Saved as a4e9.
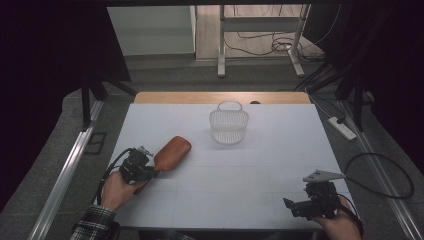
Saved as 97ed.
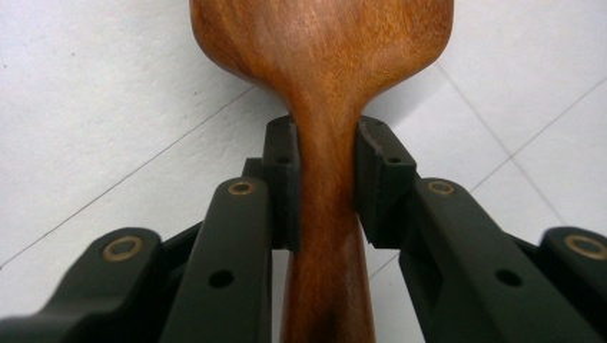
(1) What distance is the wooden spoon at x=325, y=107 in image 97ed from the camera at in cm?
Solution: 9.5cm.
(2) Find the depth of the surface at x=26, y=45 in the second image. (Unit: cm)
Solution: 12.6cm.
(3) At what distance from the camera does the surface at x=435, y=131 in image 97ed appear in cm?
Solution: 13.6cm.
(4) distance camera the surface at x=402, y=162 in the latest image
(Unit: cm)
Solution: 8.0cm.
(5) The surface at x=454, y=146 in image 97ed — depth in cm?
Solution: 13.6cm.
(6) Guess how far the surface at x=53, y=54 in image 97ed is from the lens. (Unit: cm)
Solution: 12.7cm.
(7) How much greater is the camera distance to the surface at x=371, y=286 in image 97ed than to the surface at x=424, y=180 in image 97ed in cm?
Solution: 4.7cm.
